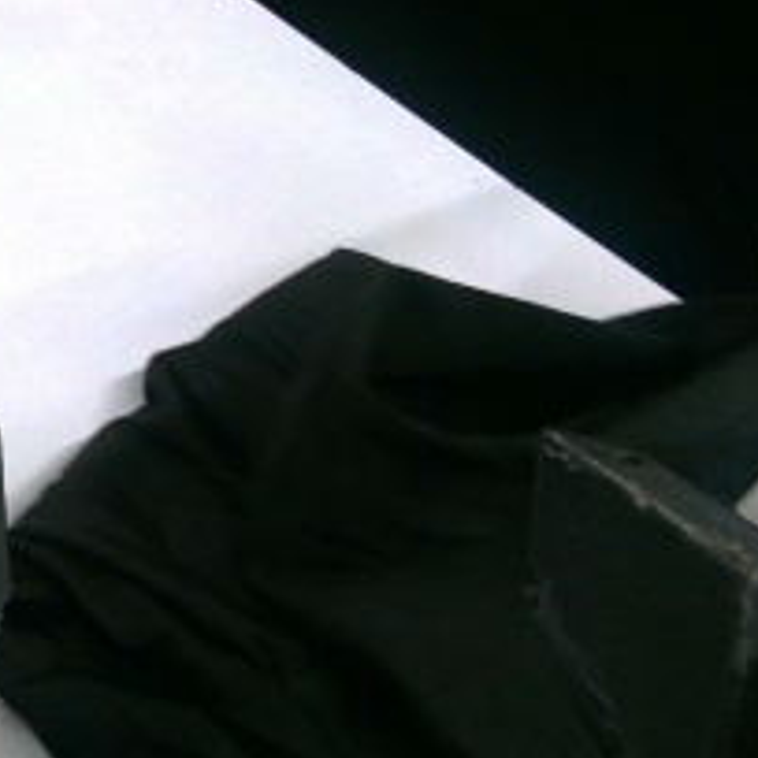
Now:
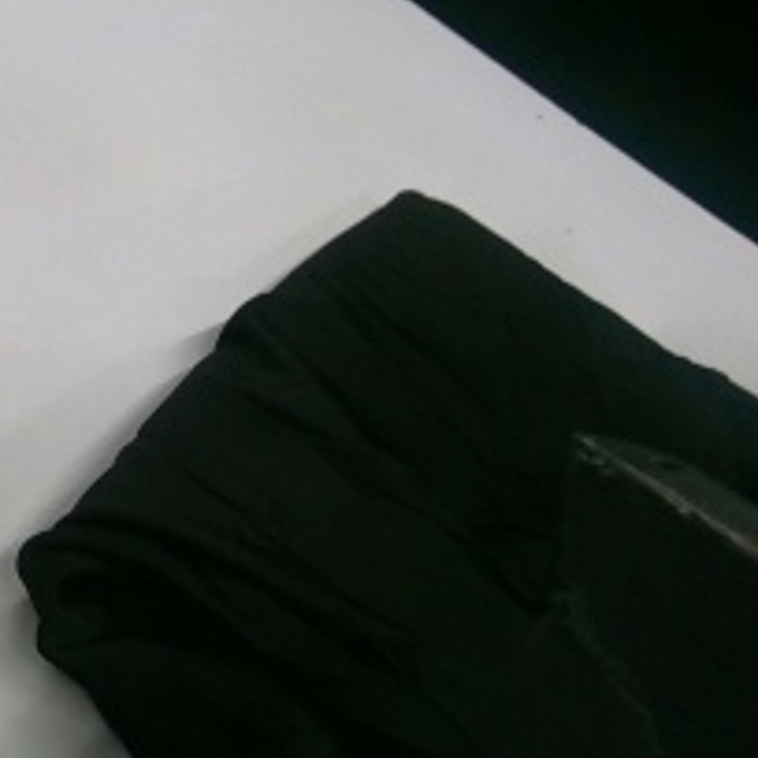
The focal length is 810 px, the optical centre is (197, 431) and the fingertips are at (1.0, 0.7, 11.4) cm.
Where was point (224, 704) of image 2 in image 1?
[161, 735]
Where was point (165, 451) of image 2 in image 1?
[90, 488]
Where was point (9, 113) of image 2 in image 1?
out of view
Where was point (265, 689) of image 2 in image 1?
[198, 721]
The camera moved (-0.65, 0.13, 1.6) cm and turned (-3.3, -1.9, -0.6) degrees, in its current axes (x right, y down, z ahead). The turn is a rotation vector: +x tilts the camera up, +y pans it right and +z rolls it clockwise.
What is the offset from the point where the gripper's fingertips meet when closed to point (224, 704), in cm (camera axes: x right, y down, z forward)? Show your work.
In image 1: (161, 735)
Lens distortion: small
Corrected for the turn = (161, 735) rotated by (3.3, 1.9, 0.6) degrees = (185, 682)
Shift in x = 185 - 224 = -39 px
Pixels from centre = 185 - 197 = -12 px
Depth = (focal length * move right - pixels from centre * move ahead) / shift = (810 * (-0.65) - (-12) * 1.6) / (-39) = (-526.5 - (-19.2)) / (-39) = -507.3 / (-39) = 13.0 cm
Right of the camera = (x - centre x) * depth / focal length = (224 - 197) * 13.0 / 810 = 0.4 cm
Down from the camera = (y - centre y) * depth / focal length = (704 - 431) * 13.0 / 810 = 4.4 cm
From the fingertips = (right, down, depth) - fingertips = (0.4, 4.4, 13.0) - (1.0, 0.7, 11.4) = (-0.6, 3.7, 1.6) cm
Would closing now pinch that exact spot? no
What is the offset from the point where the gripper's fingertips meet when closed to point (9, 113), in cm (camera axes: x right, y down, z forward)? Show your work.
In image 1: out of view, so can't triangulate
Depth: about 23.3 cm
Right of the camera = (x - centre x) * depth / focal length = (9 - 197) * 23.3 / 810 = -5.4 cm
Down from the camera = (y - centre y) * depth / focal length = (113 - 431) * 23.3 / 810 = -9.1 cm
From the fingertips = (right, down, depth) - fingertips = (-5.4, -9.1, 23.3) - (1.0, 0.7, 11.4) = (-6.4, -9.8, 11.9) cm
Would closing now pinch that exact spot? no
